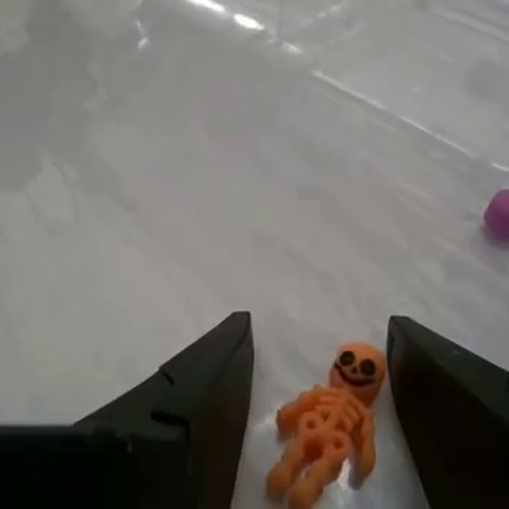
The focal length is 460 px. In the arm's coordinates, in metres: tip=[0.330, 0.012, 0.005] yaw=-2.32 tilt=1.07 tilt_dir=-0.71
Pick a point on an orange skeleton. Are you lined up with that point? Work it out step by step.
Orange skeleton: at (330, 416)
Going straight down, the gripper lands at: (321, 352)
Offset right in the image ≈ 0.001 m
Offset up in the image ≈ -0.020 m
Image right, in the arm's axes = (cos(yaw), sin(yaw)) = (cos(-2.32), sin(-2.32)) = (-0.681, -0.732)
Image up, in the arm's axes = (-sin(yaw), cos(yaw)) = (0.732, -0.681)
Move = offset right × image right + offset up × image up = 0.001 × (-0.681, -0.732) + (-0.020) × (0.732, -0.681) = (-0.015, 0.013) m
Target = tip + move = (0.330, 0.012) + (-0.015, 0.013) = (0.315, 0.025) m
Length of the move = √((-0.015)² + 0.013²) = 0.01985 m
Lined up (within 0.02 m)? 0.01985 < 0.02, so yes
